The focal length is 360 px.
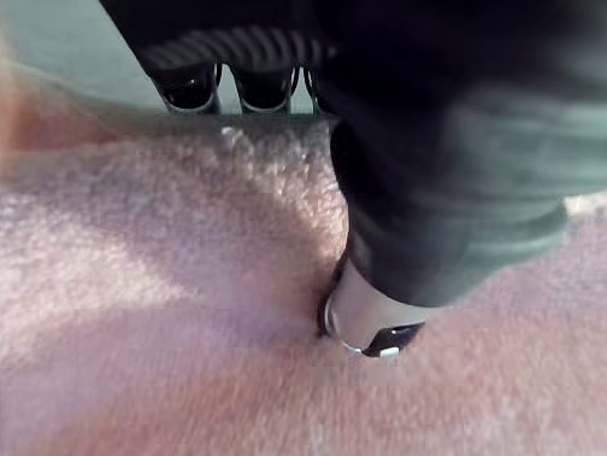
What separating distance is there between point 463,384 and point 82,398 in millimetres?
115

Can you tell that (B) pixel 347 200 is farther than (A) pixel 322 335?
No

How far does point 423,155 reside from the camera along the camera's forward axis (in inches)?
2.34

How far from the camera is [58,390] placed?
118mm

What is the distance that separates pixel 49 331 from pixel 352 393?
0.323 feet

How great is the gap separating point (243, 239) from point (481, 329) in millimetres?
78

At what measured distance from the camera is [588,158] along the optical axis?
0.057 m

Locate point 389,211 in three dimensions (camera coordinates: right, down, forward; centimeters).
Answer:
(1.7, -0.3, 7.1)

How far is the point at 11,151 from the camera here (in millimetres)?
129

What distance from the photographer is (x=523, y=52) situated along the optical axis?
4.6 centimetres

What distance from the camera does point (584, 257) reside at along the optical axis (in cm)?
11.1

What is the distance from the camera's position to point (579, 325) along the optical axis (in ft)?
0.341

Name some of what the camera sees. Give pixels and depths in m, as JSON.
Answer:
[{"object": "towel", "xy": [166, 381], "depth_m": 0.116}]

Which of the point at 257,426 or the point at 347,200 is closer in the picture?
the point at 347,200

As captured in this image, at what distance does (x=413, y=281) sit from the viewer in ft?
0.261

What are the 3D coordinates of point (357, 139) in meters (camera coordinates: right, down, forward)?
(0.011, -0.017, 0.071)

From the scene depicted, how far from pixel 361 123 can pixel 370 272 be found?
0.034m

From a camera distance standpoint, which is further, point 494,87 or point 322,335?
point 322,335
